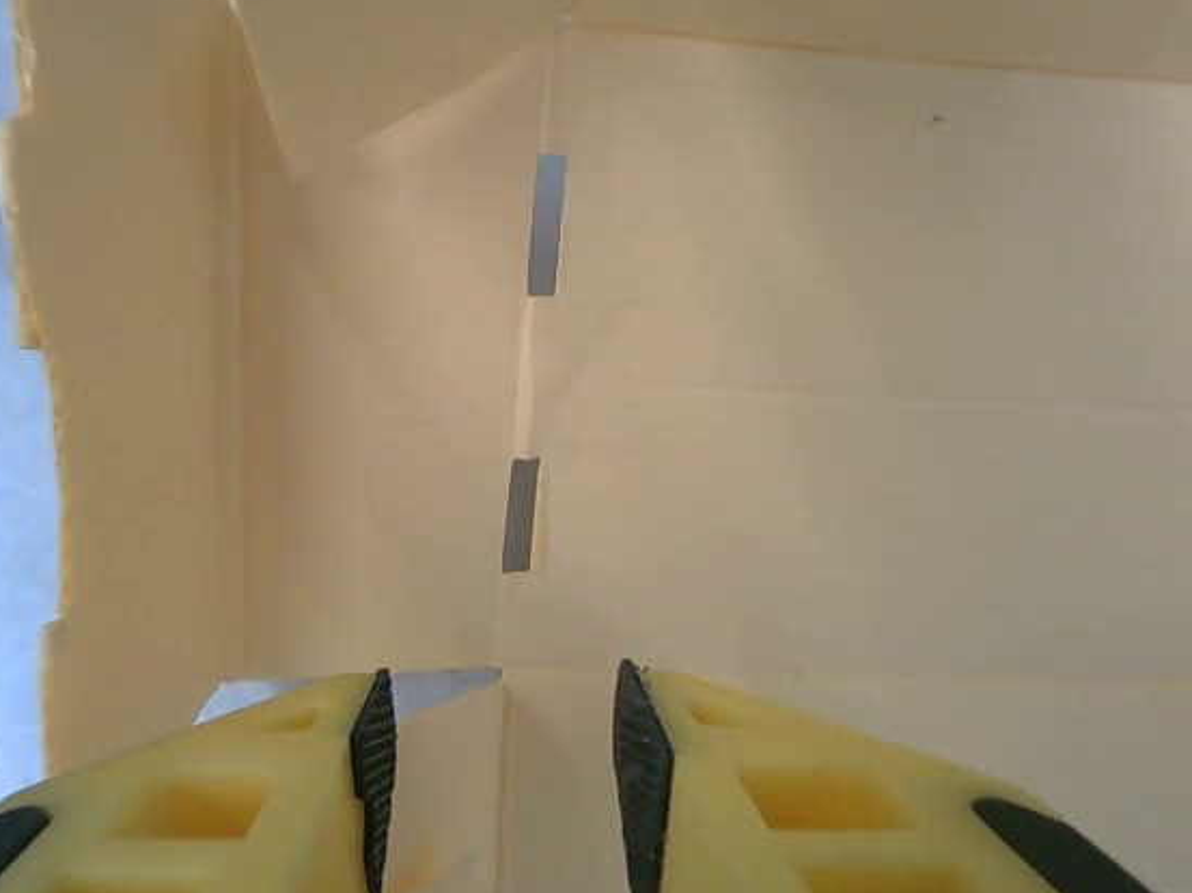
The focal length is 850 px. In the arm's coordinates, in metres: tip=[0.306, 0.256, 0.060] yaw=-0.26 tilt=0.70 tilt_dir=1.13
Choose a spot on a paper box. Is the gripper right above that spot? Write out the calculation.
Paper box: pixel (820, 430)
Spot straight below the gripper: (460, 678)
Offset right in the picture ≈ 0.065 m
Offset up in the picture ≈ 0.041 m
Picture right, in the arm's axes = (cos(yaw), sin(yaw)) = (cos(-0.26), sin(-0.26)) = (0.966, -0.257)
Picture up, in the arm's axes = (-sin(yaw), cos(yaw)) = (0.257, 0.966)
Move = offset right × picture right + offset up × picture up = 0.065 × (0.966, -0.257) + 0.041 × (0.257, 0.966) = (0.073, 0.023) m
New position = tip + move = (0.306, 0.256) + (0.073, 0.023) = (0.379, 0.279) m
Distance to move = √(0.073² + 0.023²) = 0.077 m
Lined up (within 0.02 m)? 0.077 ≥ 0.02, so no
